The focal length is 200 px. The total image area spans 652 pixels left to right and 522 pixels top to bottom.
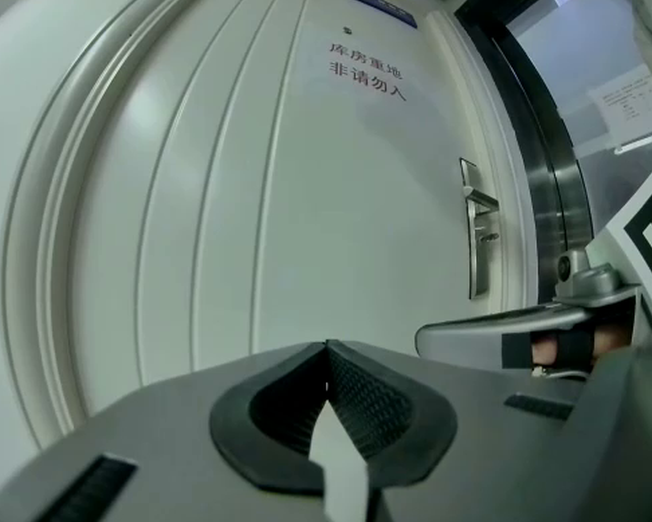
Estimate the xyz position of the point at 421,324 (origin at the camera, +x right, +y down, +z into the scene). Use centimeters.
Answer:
(17.1, 11.5, 33.9)

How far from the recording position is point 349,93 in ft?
1.01

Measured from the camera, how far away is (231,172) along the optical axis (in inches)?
9.61

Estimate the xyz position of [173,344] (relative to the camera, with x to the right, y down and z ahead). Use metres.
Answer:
(-0.192, 0.110, 0.214)

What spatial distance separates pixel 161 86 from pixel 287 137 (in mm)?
237

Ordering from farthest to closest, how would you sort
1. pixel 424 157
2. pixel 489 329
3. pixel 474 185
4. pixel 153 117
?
pixel 474 185
pixel 424 157
pixel 153 117
pixel 489 329

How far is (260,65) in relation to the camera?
25.5 cm

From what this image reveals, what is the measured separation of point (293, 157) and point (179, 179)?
163mm

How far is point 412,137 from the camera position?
35.4 centimetres

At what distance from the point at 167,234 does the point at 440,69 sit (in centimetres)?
81.9

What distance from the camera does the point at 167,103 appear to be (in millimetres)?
207

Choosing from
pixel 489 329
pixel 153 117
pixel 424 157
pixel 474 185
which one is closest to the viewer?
pixel 489 329

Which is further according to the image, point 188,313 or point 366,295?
point 366,295

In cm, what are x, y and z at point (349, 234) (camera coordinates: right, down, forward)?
(3.5, -4.0, 29.8)

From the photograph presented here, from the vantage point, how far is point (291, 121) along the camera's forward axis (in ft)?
0.89

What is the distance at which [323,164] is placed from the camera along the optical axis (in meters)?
0.29

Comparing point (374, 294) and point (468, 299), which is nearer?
point (374, 294)

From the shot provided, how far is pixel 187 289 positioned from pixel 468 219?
53.7 cm

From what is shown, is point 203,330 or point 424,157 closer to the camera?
point 203,330

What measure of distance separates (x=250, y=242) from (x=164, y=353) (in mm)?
187

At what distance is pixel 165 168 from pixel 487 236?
62.1 cm

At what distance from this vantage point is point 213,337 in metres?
0.23

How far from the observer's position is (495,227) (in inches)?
15.77
